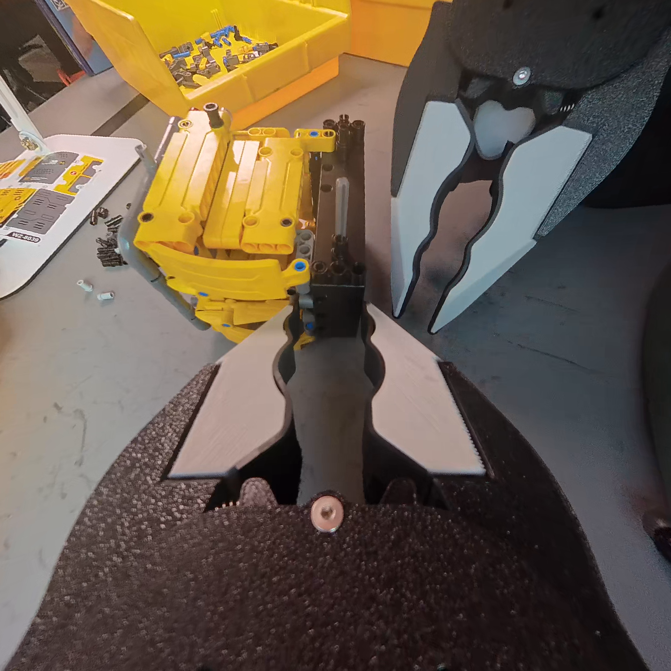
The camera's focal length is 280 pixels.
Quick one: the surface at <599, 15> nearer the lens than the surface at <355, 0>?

Yes.

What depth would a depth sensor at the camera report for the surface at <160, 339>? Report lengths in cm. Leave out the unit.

20.3

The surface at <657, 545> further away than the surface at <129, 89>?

No.

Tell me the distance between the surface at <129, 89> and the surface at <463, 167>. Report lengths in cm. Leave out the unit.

51.4

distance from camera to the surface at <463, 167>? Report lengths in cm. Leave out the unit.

13.1

